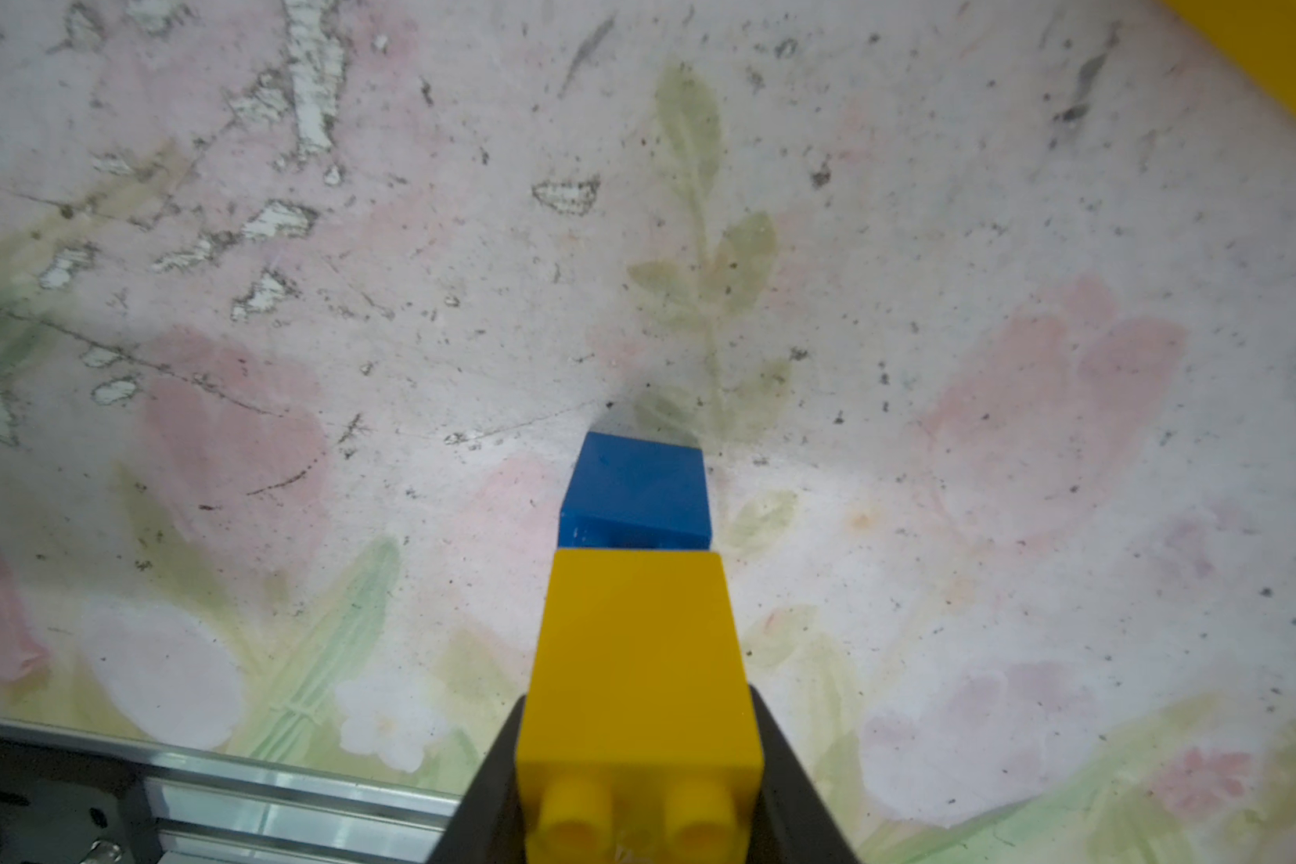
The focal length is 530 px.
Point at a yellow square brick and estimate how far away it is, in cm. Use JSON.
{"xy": [639, 658], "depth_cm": 8.0}
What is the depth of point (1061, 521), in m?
0.142
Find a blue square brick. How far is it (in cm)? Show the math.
Pixel: (636, 488)
Endpoints: (567, 490), (707, 492)
Size in pixels = sqrt((707 - 567)^2 + (492 - 490)^2) = 140 px
Real size ≈ 3.2 cm
Distance from the camera = focal length * real size / size in pixels = 530 * 3.2 / 140 = 12.1 cm
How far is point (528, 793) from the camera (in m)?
0.069
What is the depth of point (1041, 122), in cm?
11.0
